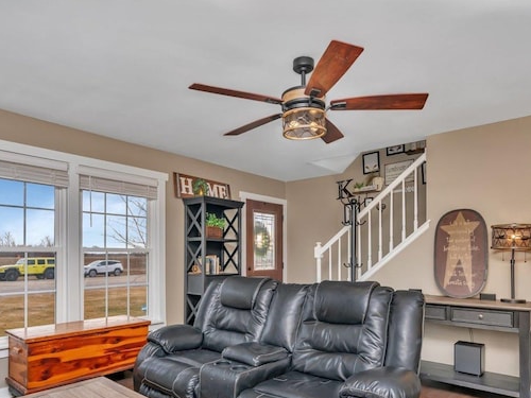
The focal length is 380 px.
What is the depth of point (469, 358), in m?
3.473
